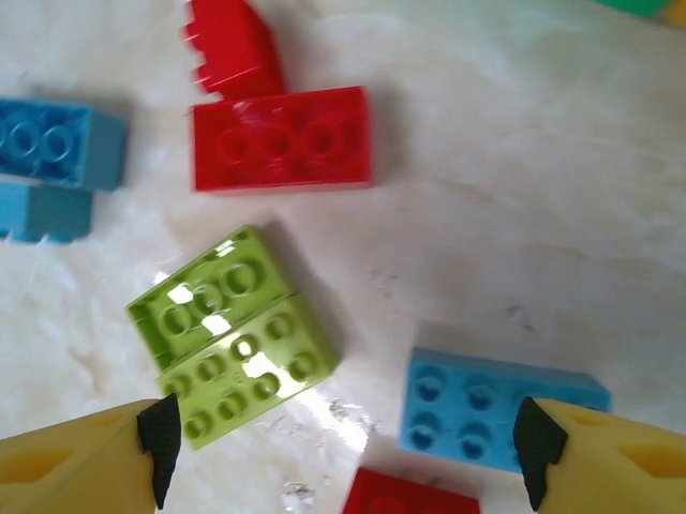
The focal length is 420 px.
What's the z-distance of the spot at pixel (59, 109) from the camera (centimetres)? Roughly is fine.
17 centimetres.

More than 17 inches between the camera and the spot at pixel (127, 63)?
No

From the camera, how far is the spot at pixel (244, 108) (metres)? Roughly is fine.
Depth: 0.15 metres.

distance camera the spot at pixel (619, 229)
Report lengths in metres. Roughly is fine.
Close to 0.14 metres.

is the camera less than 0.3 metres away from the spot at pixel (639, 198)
Yes

